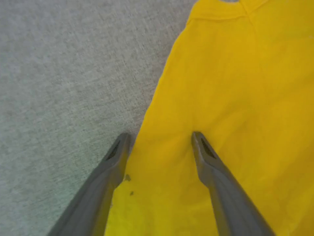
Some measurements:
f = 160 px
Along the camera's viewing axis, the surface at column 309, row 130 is 105 mm out.
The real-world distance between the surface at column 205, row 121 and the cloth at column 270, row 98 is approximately 49 mm.
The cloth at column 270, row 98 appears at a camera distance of 102 mm.
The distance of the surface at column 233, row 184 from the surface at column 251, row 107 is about 61 mm.
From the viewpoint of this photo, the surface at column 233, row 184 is 63 mm away.
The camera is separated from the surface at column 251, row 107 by 102 mm.
